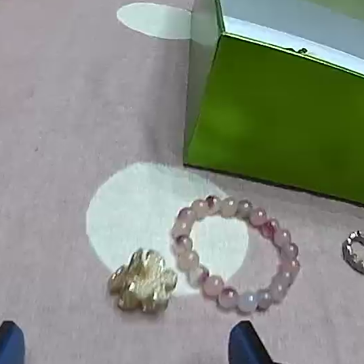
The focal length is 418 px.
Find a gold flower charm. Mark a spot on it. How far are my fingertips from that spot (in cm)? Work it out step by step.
Where the fingertips would meet: pixel (123, 329), depth ≈ 13.1 cm
Gold flower charm: pixel (142, 290), depth ≈ 14.7 cm
Ahead = object depth − fingertip depth = 14.7 − 13.1 = 1.6 cm
Right of the fingertips ≈ 0.7 cm
Down from the fingertips ≈ -1.0 cm
Distance = √(ahead² + right² + down²) = √(1.6² + 0.7² + (-1.0)²) = 2.0 cm
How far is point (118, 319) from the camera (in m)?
0.151
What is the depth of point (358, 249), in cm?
18.6
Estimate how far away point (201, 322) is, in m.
0.154
